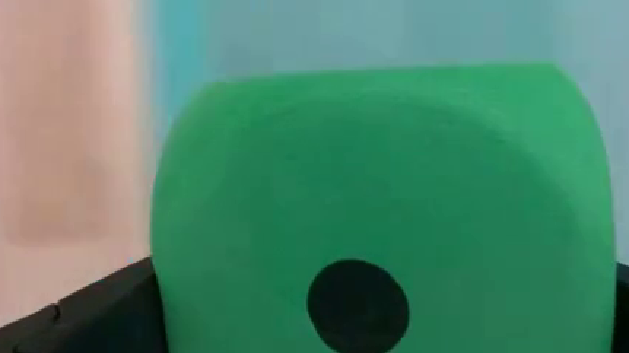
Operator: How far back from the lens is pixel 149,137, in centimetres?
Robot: 22 cm.
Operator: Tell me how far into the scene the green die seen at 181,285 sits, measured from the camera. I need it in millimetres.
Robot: 85 mm.
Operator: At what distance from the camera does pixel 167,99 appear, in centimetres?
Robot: 23 cm.
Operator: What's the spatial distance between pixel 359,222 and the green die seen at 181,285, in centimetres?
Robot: 3 cm.
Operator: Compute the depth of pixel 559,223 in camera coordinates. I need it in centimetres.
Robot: 7 cm.
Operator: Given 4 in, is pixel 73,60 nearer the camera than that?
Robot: No.
